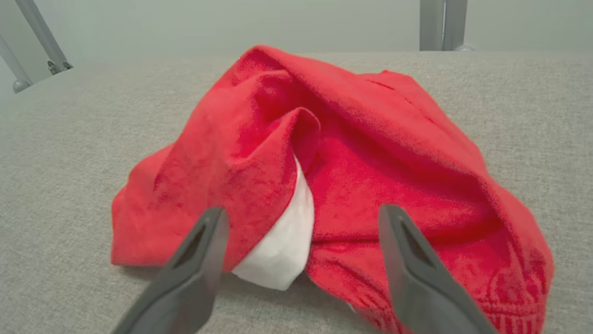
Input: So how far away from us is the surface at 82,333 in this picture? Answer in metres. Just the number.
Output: 0.181
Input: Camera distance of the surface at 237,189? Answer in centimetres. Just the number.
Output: 14.3
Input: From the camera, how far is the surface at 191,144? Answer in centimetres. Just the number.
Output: 16.3
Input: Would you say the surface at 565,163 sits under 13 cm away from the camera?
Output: No.
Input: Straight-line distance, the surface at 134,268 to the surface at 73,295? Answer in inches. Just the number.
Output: 1.5
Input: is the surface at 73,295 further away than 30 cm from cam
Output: No.
